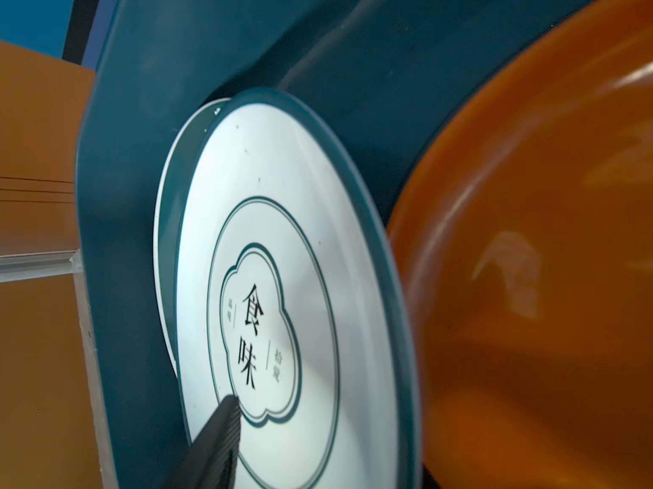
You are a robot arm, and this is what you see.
- In end-effector terms, how much left/right and up/down until the tool tip points at the orange plate near (562, 286) (cm)?
- Slide 7.2 cm right and 4.4 cm up.
